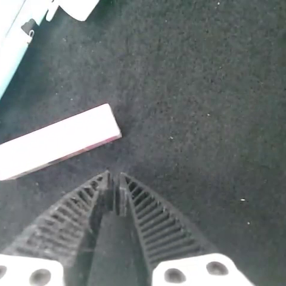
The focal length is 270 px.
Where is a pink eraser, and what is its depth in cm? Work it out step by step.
Location: (54, 151)
Opposite edges: (48, 126), (61, 160)
Span in pixels = √((61 - 48)² + (160 - 126)²) = 36 px
True span ≈ 2.2 cm
Depth = focal length × true span / span in pixels = 270 × 2.2 / 36 = 16.5 cm
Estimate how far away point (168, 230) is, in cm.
9.5
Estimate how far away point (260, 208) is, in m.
0.165
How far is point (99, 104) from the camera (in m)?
0.173
